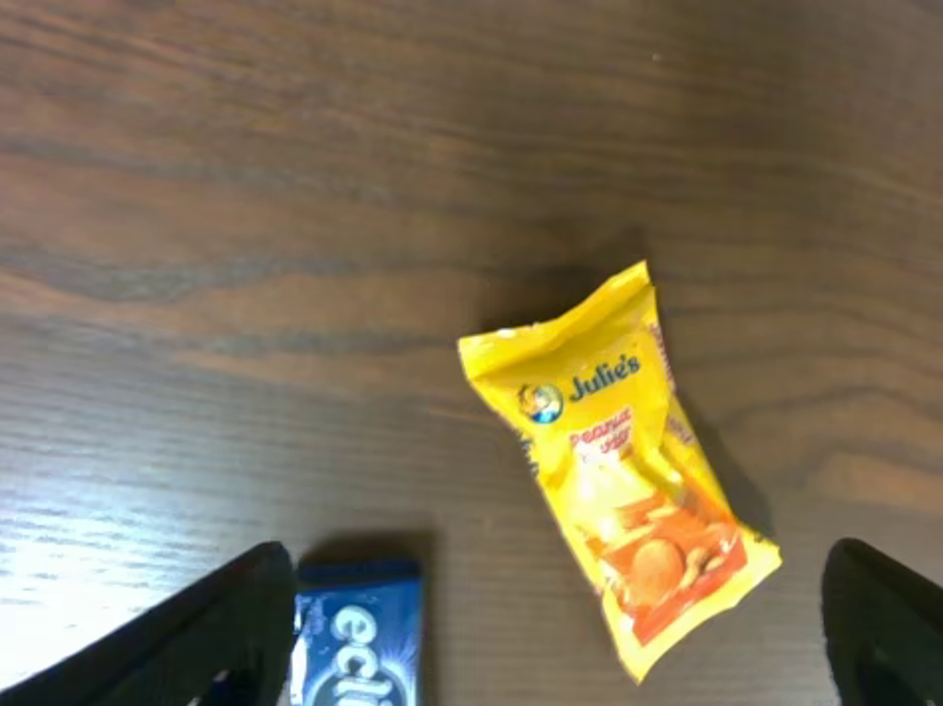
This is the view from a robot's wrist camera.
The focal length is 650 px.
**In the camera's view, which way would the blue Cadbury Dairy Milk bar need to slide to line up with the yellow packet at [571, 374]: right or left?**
right

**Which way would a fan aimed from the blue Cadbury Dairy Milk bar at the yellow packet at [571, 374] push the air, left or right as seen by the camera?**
right

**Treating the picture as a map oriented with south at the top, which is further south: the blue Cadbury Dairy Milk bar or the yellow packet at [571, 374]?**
the yellow packet

